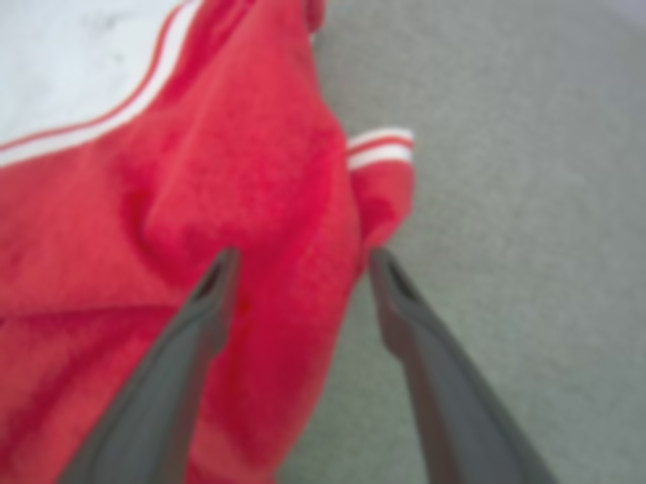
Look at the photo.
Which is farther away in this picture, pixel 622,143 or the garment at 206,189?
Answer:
pixel 622,143
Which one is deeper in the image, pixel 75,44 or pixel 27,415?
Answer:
pixel 75,44
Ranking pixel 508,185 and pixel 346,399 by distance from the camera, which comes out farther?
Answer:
pixel 508,185
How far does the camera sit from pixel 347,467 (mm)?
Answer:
138 millimeters
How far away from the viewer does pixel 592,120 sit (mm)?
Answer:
196 millimeters
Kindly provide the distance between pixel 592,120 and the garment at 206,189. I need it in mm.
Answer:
222 millimeters
